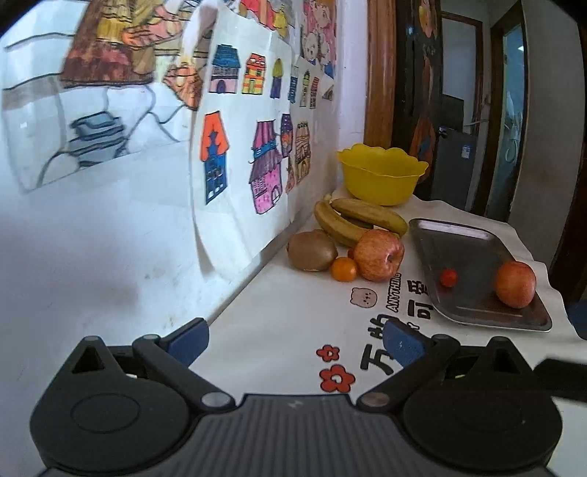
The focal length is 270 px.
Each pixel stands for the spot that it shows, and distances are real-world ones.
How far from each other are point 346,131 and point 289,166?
1.299 ft

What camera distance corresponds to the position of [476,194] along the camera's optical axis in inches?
82.85

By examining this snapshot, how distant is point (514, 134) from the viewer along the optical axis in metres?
1.65

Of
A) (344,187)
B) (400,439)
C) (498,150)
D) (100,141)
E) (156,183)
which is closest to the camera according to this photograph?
(400,439)

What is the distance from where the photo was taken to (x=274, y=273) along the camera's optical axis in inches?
13.71

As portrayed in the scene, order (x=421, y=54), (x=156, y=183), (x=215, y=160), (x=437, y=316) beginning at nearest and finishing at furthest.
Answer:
(x=156, y=183) → (x=215, y=160) → (x=437, y=316) → (x=421, y=54)

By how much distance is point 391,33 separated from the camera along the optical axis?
19.88 inches

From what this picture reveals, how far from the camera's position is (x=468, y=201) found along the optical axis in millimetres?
2177

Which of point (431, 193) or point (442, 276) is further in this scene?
point (431, 193)

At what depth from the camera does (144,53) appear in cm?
11.7

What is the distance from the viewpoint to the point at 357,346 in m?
0.25

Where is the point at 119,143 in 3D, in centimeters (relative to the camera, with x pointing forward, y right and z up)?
(12.8, -10.6, 6.7)

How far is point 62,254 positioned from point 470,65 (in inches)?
111.80

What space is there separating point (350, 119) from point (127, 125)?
654mm

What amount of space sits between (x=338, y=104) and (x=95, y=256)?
0.67m

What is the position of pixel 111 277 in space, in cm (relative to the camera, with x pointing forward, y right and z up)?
(14.5, -11.8, -1.5)

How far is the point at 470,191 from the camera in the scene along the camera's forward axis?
2.14 metres

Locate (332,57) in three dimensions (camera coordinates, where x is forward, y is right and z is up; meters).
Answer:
(0.484, 0.080, 0.439)

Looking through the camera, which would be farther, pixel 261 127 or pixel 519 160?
pixel 519 160

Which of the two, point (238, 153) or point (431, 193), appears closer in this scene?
point (238, 153)

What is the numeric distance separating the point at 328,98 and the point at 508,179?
2303mm

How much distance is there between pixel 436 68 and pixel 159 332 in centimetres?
159.2

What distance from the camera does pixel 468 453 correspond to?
3.4cm
